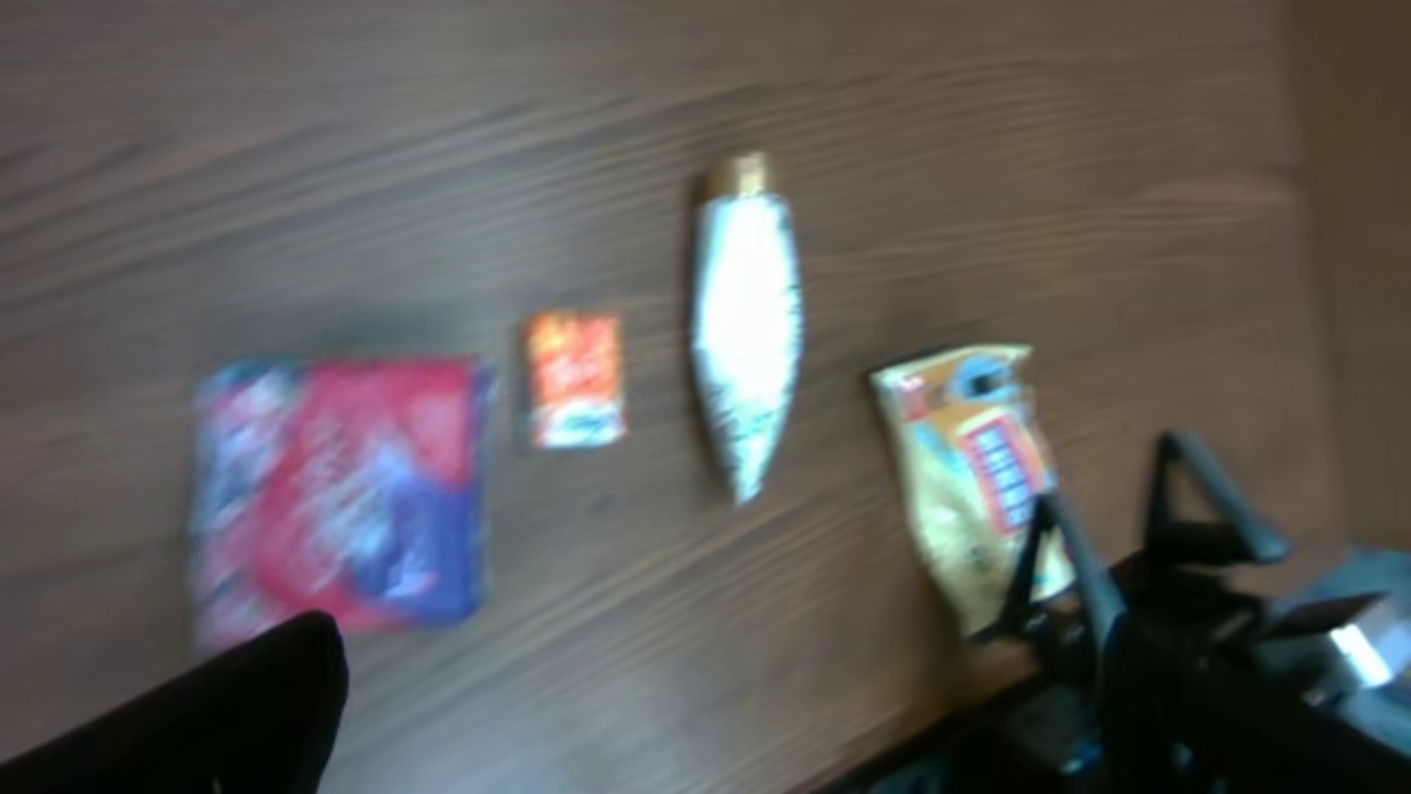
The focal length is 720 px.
Does the yellow wipes pack appear to the left or to the right of the small orange tissue packet in the frame?
Answer: right
Is the small orange tissue packet narrow enough to fit between gripper fingers that open to 0.08 metres? (yes/no)
Answer: yes
